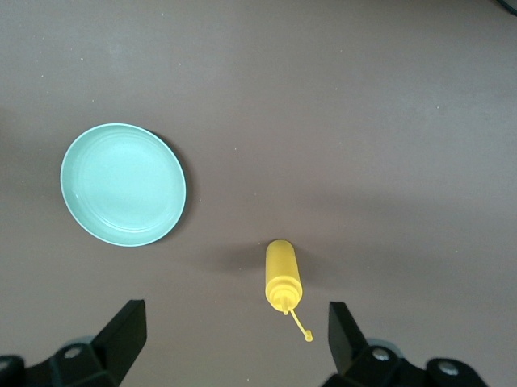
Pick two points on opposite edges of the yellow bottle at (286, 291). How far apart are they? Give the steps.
True size ≈ 4.8 cm
Edge pixels: (266, 296), (302, 288)
Size in the image = √((302 − 266)² + (296 − 288)²) = 37 px
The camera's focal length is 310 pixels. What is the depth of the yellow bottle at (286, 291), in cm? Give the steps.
Depth = focal length × true size ÷ size in the image = 310 × 4.8 ÷ 37 = 40.2 cm
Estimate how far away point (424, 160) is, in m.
0.493
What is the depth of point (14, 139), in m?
0.499
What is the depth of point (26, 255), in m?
0.548
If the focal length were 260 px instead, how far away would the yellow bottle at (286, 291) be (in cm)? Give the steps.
Depth = focal length × true size ÷ size in the image = 260 × 4.8 ÷ 37 = 33.7 cm
